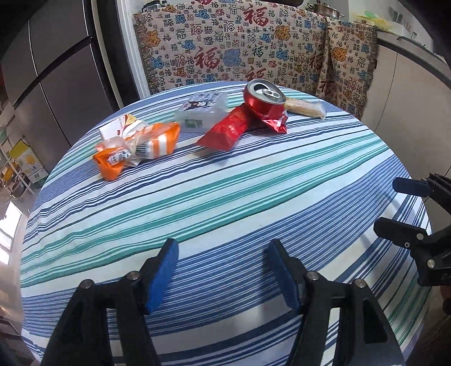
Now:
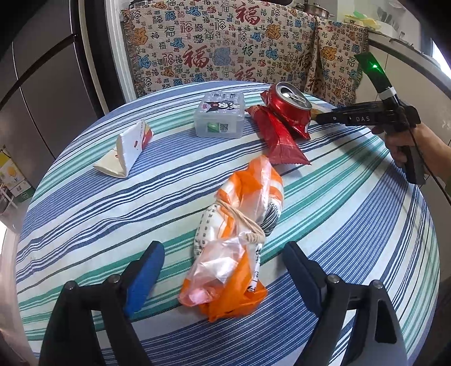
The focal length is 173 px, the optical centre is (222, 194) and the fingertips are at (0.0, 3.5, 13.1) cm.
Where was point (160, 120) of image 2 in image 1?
[157, 117]
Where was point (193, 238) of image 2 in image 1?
[148, 209]
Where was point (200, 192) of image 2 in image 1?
[165, 175]
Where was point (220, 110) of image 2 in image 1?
[196, 108]
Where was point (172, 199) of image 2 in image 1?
[144, 180]
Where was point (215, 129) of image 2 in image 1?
[192, 125]
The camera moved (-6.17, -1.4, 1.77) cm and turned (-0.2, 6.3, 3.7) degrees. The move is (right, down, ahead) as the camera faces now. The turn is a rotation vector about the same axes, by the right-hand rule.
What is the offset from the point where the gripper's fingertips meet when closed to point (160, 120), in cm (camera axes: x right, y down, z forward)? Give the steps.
Match in image 1: (157, 117)
Lens distortion: too large to triangulate
Estimated depth ~ 23.8 cm
Right of the camera ~ -9.6 cm
Down from the camera ~ -11.5 cm
Offset = (right, down, depth) - fingertips = (-9.6, -11.5, 23.8) - (0.0, 3.5, 13.1) = (-9.6, -15.0, 10.7) cm
Between the fingers? no
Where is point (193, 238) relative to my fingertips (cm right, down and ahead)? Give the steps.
Match in image 1: (148, 209)
Lens distortion: too large to triangulate
Estimated depth ~ 12.4 cm
Right of the camera = (x - centre x) * depth / focal length = (193 - 222) * 12.4 / 173 = -2.1 cm
Down from the camera = (y - centre y) * depth / focal length = (238 - 194) * 12.4 / 173 = 3.2 cm
Offset = (right, down, depth) - fingertips = (-2.1, 3.2, 12.4) - (0.0, 3.5, 13.1) = (-2.1, -0.3, -0.7) cm
Between the fingers? maybe
